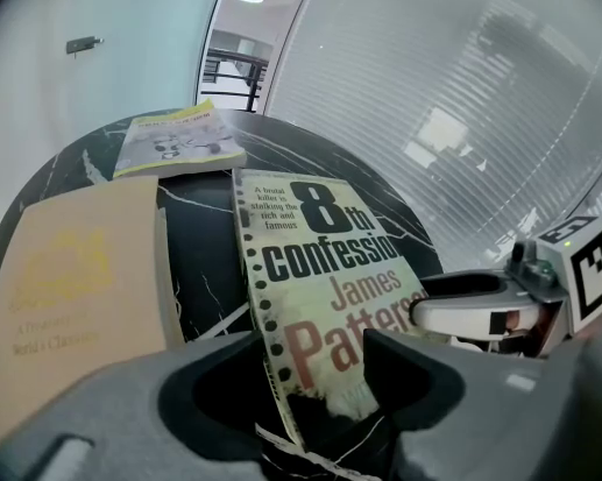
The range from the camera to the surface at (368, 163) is 518 millimetres.
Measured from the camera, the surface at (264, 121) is 478 millimetres away.
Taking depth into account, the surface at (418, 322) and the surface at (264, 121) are 596 millimetres apart.
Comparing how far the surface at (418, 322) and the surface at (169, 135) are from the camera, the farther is the surface at (169, 135).
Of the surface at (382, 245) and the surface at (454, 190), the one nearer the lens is the surface at (382, 245).
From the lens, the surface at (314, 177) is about 189 millimetres away.
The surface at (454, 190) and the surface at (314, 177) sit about 462 millimetres from each other.
